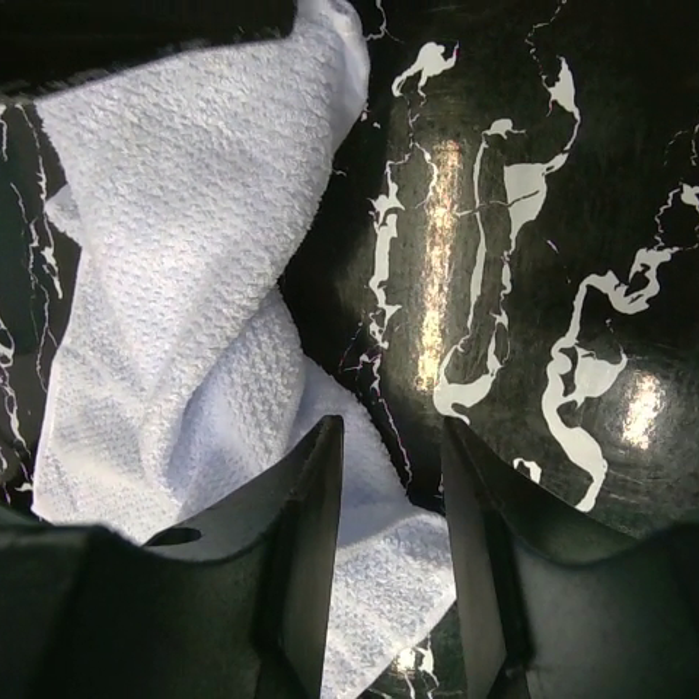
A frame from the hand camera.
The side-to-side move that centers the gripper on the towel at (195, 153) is 5.9 cm to the left.
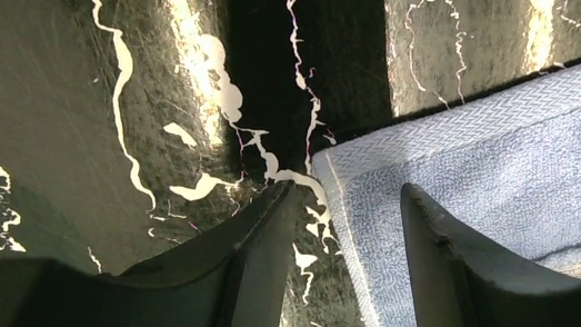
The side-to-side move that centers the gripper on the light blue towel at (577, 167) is 8.5 cm to the right.
